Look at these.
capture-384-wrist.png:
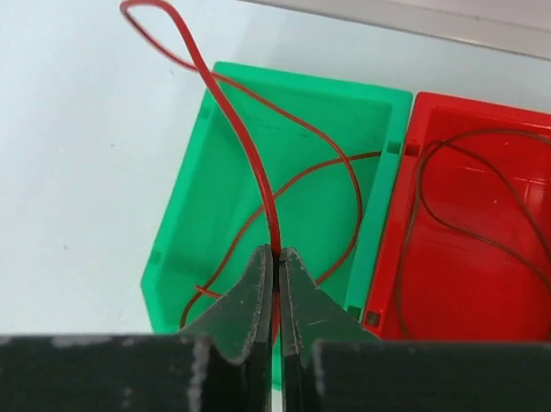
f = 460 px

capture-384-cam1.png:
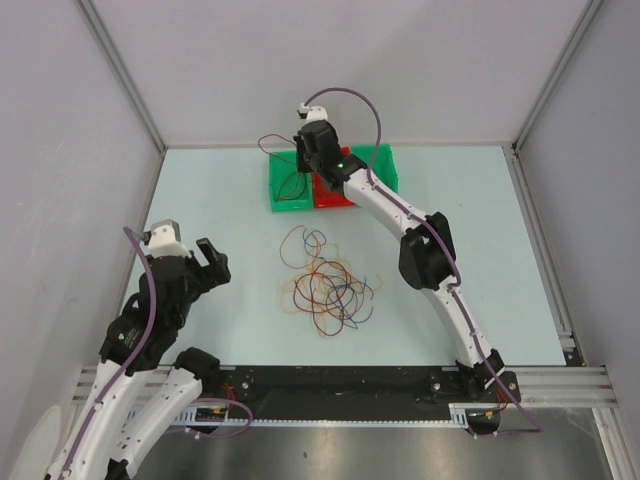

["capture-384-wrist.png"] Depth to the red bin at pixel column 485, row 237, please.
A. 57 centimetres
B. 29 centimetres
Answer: B
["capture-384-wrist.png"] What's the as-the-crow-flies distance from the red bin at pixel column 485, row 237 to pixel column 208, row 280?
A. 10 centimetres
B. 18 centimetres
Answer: B
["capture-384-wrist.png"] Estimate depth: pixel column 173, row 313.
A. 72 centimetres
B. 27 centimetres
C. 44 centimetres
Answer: B
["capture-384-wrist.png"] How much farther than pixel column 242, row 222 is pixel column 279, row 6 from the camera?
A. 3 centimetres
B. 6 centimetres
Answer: B
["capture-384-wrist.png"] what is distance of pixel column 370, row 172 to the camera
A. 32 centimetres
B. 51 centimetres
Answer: A
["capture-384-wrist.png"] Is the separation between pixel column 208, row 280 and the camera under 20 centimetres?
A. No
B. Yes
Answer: A
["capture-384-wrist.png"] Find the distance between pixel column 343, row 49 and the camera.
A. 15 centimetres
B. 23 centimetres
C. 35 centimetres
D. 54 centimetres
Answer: C
